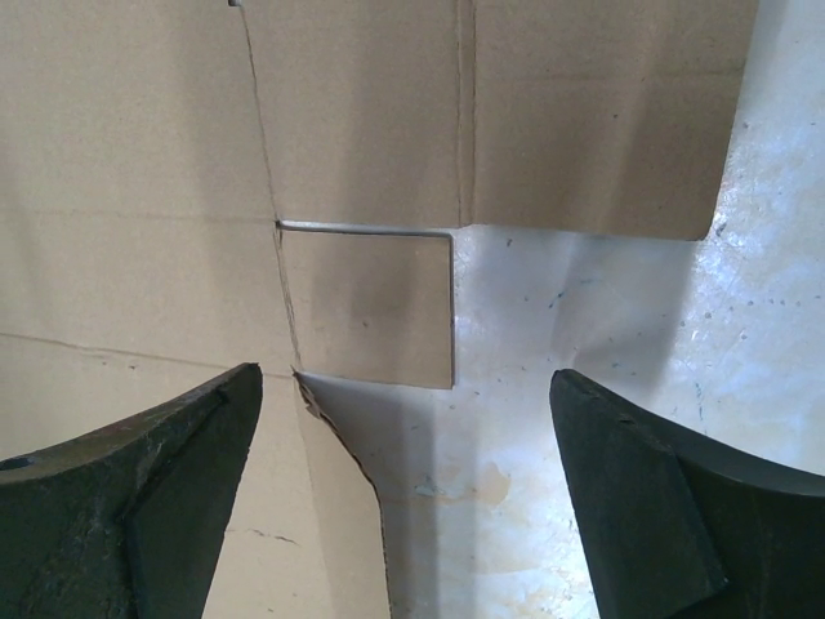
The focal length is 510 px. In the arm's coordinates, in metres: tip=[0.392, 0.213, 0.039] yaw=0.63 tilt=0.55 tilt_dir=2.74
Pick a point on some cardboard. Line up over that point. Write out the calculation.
Cardboard: at (370, 295)
Going straight down, the gripper lands at: (420, 349)
Error right in the image ≈ -0.017 m
Error up in the image ≈ 0.017 m
Image right, in the arm's axes = (cos(yaw), sin(yaw)) = (cos(0.63), sin(0.63)) = (0.808, 0.589)
Image up, in the arm's axes = (-sin(yaw), cos(yaw)) = (-0.589, 0.808)
Move = error right × image right + error up × image up = -0.017 × (0.808, 0.589) + 0.017 × (-0.589, 0.808) = (-0.024, 0.004) m
Goal = tip + move = (0.392, 0.213) + (-0.024, 0.004) = (0.368, 0.217) m
Distance to move = √((-0.024)² + 0.004²) = 0.024 m
Lined up already (within 0.02 m)? 0.024 ≥ 0.02, so no
